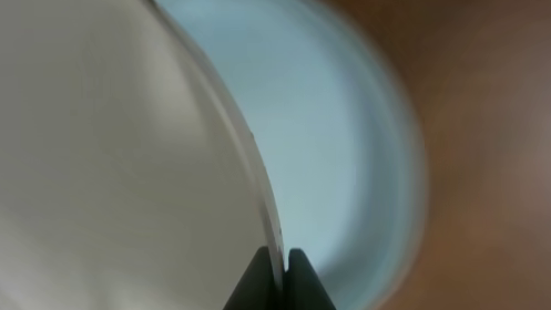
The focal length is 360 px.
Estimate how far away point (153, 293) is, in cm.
13.6
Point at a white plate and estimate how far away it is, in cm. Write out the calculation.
Pixel: (325, 107)
Edge pixels: (261, 153), (394, 83)
Span in pixels = sqrt((394 - 261)^2 + (153 - 83)^2) = 150 px
Actual span ≈ 8.2 cm
Distance from the camera = focal length * actual span / span in pixels = 360 * 8.2 / 150 = 19.7 cm
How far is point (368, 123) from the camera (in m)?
0.192
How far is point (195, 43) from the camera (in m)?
0.205
